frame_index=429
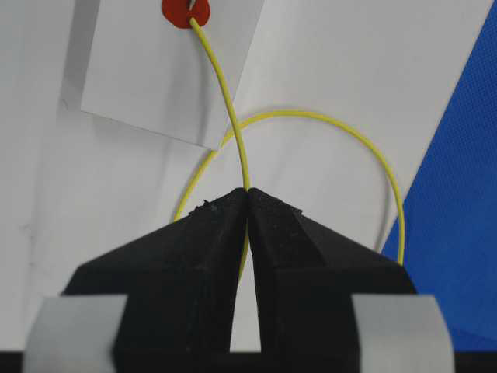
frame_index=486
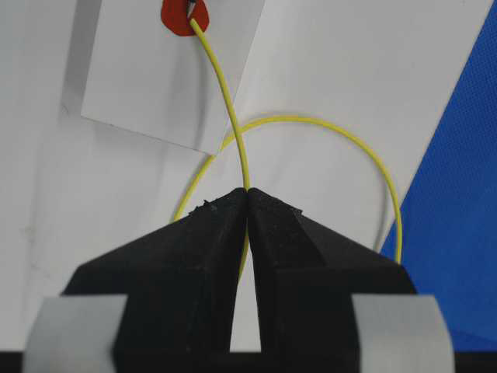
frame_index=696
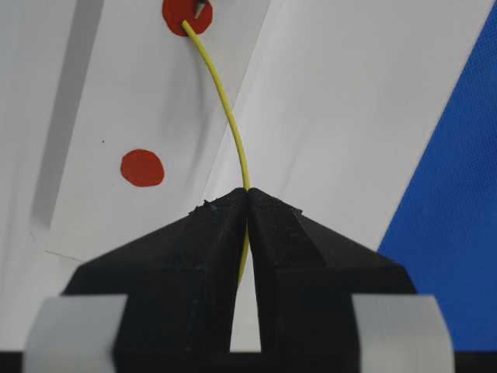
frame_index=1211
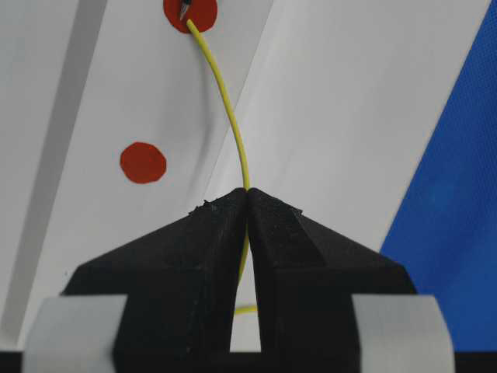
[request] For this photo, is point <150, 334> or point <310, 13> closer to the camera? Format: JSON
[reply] {"result": "point <150, 334>"}
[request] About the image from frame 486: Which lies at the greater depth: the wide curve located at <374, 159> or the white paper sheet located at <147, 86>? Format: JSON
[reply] {"result": "wide curve"}
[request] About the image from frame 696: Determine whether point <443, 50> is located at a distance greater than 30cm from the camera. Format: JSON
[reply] {"result": false}
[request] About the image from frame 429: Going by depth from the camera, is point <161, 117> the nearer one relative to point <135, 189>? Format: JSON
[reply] {"result": true}
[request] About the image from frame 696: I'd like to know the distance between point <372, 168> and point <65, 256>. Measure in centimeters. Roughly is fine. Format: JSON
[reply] {"result_cm": 14}
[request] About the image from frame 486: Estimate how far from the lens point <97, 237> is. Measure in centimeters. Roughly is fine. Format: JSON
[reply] {"result_cm": 23}
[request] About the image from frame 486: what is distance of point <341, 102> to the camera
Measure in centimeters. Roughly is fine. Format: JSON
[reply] {"result_cm": 21}
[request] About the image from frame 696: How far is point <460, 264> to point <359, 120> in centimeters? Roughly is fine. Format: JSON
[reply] {"result_cm": 10}
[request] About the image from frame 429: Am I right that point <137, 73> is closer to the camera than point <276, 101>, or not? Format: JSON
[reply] {"result": true}
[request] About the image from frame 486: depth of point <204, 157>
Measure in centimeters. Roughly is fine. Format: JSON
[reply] {"result_cm": 22}
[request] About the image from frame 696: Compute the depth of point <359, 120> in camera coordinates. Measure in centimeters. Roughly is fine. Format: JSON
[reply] {"result_cm": 22}
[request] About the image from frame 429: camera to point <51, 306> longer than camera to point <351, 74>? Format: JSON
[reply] {"result": false}
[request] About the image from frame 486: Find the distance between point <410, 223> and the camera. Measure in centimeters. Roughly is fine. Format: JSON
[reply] {"result_cm": 25}
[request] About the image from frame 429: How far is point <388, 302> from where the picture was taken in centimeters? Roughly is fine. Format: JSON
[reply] {"result_cm": 7}
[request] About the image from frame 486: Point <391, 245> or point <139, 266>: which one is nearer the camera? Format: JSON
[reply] {"result": "point <139, 266>"}
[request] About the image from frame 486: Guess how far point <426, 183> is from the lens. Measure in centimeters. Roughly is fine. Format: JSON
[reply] {"result_cm": 24}
